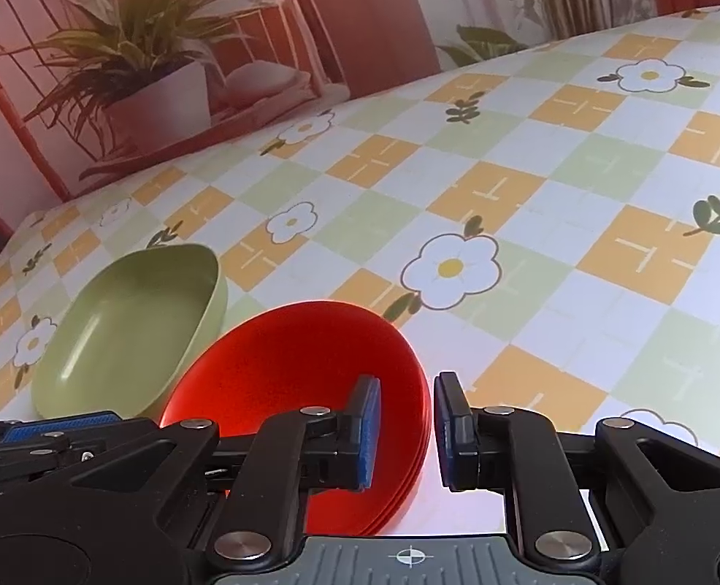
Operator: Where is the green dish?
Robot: The green dish is on the table next to the red bowl.
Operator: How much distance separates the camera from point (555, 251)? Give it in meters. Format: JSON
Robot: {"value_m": 0.288}
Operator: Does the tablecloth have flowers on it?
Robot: Yes, white flowers
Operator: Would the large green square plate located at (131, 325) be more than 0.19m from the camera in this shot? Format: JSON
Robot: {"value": true}
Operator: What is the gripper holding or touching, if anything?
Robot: The rim of the red bowl appears to be between its fingers
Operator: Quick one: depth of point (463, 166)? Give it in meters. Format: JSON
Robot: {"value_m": 0.372}
